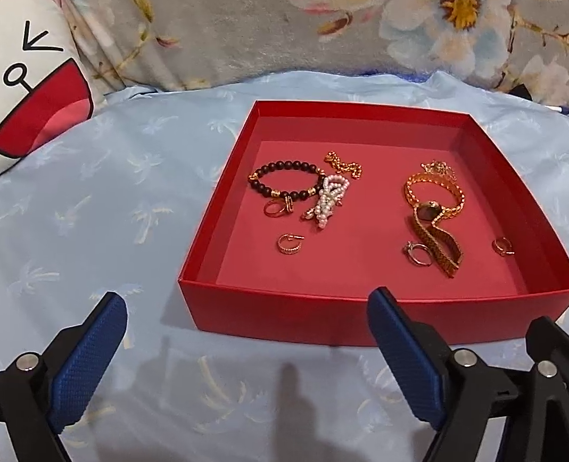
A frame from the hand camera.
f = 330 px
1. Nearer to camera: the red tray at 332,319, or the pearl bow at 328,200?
The red tray is closest.
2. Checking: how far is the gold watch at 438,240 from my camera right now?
Roughly 239 mm.
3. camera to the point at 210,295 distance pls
Somewhere near 158 mm.
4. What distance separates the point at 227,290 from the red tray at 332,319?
Best guess: 54 mm.
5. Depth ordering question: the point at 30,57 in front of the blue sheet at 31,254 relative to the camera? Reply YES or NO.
NO.
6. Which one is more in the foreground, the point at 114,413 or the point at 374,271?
The closer one is the point at 114,413.
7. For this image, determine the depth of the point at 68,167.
It's 326 mm away.
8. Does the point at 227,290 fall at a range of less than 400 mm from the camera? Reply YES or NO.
YES.
